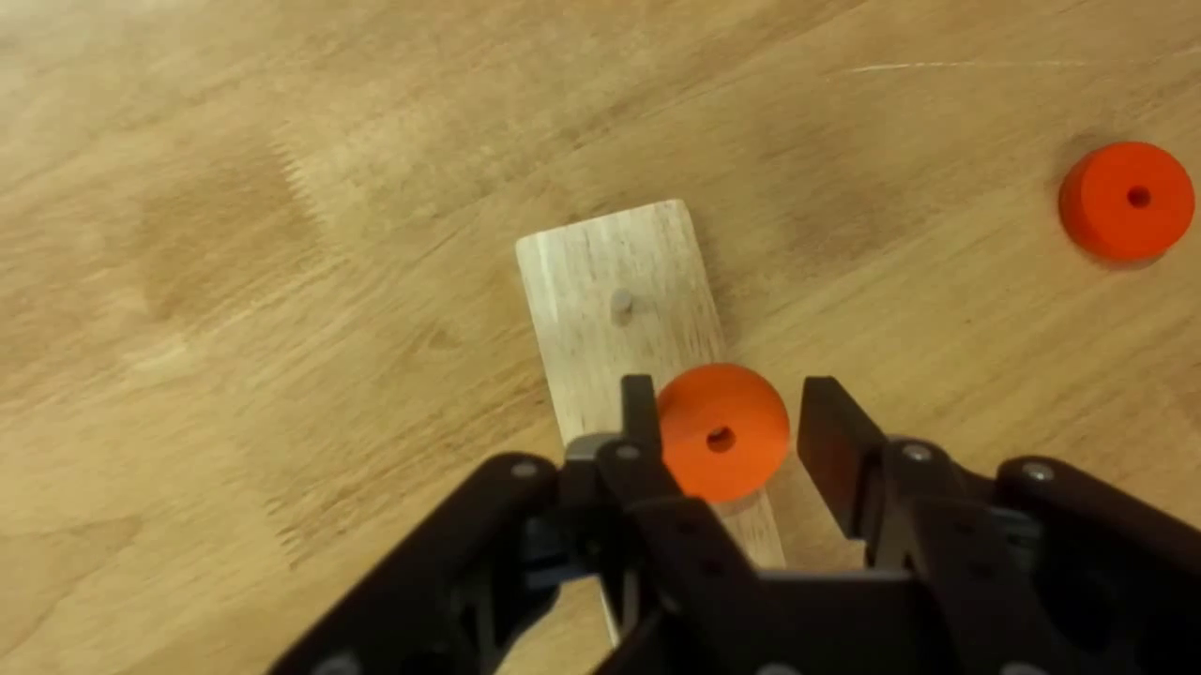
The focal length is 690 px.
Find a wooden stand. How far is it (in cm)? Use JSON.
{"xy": [600, 272], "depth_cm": 20.7}
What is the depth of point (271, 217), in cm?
21.8
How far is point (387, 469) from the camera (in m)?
0.210
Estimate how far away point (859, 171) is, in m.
0.223
